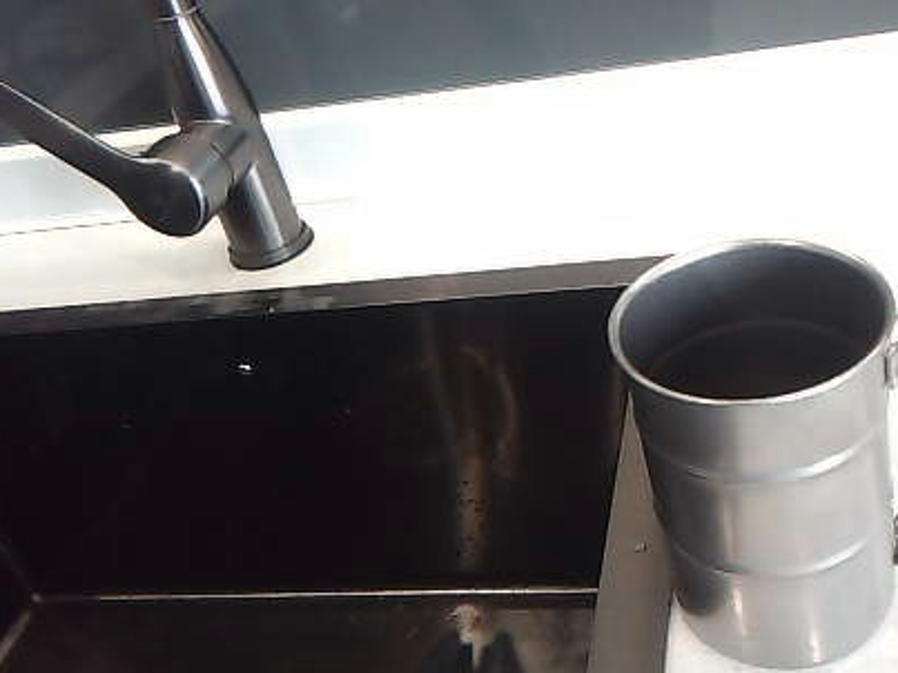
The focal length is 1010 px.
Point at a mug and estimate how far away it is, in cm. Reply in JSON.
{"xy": [758, 350], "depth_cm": 31.1}
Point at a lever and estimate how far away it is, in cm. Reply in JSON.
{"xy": [174, 186], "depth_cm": 49.0}
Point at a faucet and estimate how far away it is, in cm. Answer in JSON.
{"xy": [215, 168], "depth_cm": 51.3}
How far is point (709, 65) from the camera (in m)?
0.56
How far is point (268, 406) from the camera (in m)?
0.54
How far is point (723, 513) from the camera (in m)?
0.27
